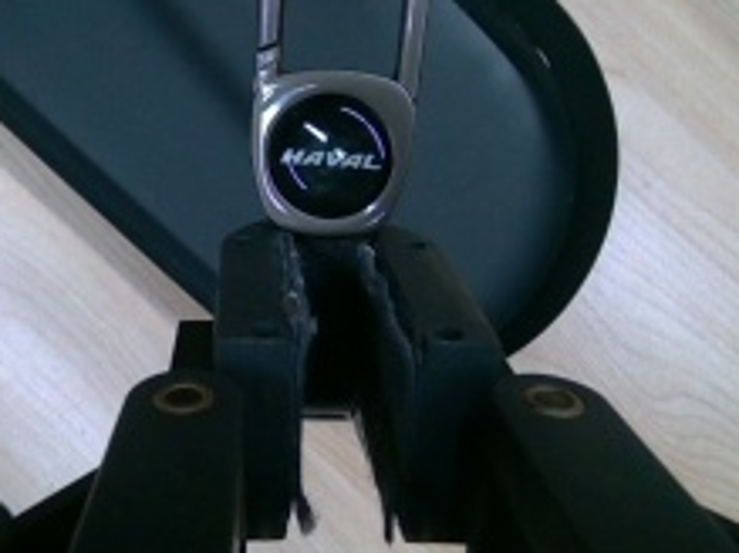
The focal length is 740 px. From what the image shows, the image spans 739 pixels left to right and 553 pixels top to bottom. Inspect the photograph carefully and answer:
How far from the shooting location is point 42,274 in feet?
0.826

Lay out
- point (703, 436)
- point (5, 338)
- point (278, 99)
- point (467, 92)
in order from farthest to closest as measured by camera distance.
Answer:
point (703, 436)
point (467, 92)
point (5, 338)
point (278, 99)

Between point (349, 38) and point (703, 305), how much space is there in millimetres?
166

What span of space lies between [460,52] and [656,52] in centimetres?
7.6

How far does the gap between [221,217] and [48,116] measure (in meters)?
0.072

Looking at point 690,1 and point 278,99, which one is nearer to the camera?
point 278,99

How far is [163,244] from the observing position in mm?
257

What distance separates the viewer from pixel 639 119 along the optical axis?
0.291 m

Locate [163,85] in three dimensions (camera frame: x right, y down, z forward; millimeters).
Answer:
(-75, -69, 257)

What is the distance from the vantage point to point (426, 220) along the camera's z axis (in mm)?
275

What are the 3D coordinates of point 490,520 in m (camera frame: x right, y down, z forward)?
(0.012, 0.024, 0.075)

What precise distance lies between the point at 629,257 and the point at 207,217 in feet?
0.519

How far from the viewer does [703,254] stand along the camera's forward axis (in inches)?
11.66

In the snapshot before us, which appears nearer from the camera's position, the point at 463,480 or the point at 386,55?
the point at 463,480

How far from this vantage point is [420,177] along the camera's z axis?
27.4 centimetres

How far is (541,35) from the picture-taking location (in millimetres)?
271

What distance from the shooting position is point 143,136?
25.7 centimetres

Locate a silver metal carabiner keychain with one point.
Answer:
(342,72)
